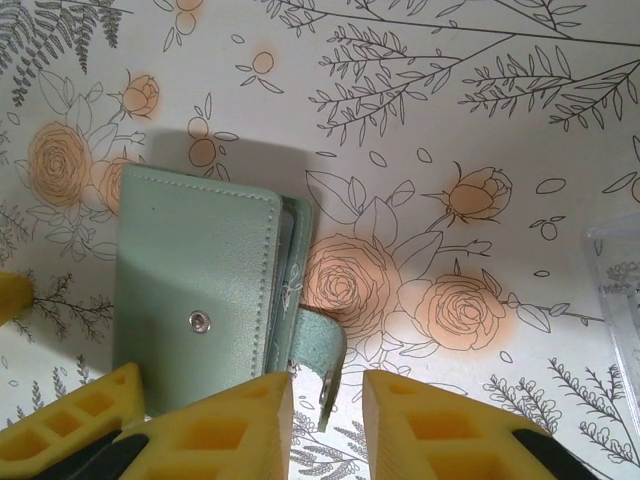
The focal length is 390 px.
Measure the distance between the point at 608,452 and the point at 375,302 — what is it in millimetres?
85

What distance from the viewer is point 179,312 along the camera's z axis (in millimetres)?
144

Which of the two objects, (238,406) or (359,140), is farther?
(359,140)

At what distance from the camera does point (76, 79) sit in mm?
174

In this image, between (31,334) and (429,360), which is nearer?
(429,360)

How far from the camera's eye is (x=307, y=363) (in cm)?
14.8

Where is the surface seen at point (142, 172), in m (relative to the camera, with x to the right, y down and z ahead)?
(-0.063, -0.023, 0.136)

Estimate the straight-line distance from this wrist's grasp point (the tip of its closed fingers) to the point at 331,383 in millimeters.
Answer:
52

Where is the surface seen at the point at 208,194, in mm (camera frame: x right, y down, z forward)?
(-37, -15, 126)

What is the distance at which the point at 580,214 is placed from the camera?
117mm

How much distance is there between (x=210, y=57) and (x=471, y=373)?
0.151 m

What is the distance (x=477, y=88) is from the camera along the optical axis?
0.123 m

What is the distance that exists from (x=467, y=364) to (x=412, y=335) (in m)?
0.020

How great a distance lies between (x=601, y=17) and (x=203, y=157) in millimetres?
140

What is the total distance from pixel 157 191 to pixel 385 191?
0.079 metres

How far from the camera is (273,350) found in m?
0.145

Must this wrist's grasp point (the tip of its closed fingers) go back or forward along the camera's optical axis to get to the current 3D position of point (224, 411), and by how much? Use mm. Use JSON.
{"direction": "back", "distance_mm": 23}

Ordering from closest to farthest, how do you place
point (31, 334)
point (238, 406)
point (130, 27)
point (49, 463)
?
point (238, 406) → point (49, 463) → point (130, 27) → point (31, 334)

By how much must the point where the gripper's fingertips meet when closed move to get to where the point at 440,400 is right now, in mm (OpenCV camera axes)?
(21, -5, -20)

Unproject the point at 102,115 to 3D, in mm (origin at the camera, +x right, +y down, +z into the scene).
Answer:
(-97, -55, 171)

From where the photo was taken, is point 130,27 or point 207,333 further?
point 130,27

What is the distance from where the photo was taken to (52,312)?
192 mm

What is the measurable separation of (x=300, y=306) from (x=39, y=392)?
157 mm

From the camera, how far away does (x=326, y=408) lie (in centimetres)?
14.5

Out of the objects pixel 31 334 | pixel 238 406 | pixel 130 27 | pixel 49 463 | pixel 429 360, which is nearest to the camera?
pixel 238 406

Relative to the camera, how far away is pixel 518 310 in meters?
0.125

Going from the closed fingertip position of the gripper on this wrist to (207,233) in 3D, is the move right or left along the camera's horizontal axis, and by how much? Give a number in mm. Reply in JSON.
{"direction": "left", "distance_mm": 40}
